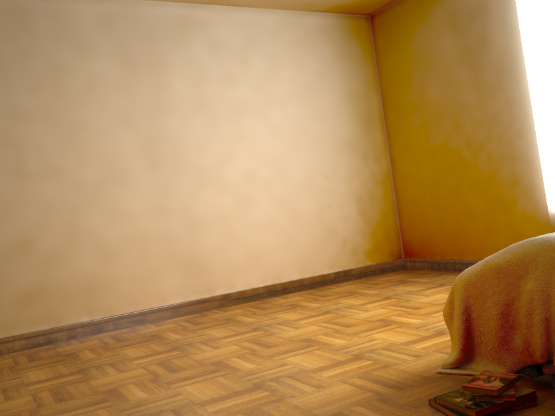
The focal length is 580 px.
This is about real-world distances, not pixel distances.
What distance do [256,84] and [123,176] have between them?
4.60ft

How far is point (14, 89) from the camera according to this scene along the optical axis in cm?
402

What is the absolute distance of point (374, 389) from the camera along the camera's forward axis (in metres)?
2.28

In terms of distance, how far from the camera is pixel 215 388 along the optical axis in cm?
256

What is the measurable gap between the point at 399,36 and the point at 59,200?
129 inches

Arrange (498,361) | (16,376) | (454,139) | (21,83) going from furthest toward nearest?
(454,139), (21,83), (16,376), (498,361)

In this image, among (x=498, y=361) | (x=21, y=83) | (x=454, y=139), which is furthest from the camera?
(x=454, y=139)

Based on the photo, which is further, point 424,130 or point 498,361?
point 424,130

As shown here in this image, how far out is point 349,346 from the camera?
2.96 meters

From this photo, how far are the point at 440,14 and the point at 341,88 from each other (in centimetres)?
110

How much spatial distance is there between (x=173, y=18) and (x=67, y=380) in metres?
2.88

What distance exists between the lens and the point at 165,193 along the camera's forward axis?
4507mm

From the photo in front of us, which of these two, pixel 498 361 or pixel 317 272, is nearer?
pixel 498 361

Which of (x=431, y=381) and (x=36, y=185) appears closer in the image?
(x=431, y=381)

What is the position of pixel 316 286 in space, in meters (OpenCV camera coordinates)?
(0.34, 0.66, 5.11)

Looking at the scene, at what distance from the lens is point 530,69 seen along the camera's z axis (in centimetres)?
404

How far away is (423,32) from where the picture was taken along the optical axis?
4997 millimetres

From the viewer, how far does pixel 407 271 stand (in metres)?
5.39

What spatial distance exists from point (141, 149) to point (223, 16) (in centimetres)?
136

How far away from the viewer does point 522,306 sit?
212 cm

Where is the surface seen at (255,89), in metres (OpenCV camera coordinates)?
(-0.19, -1.01, 4.94)

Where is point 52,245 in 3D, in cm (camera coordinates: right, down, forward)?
(-156, 26, 410)

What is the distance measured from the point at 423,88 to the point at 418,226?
125cm
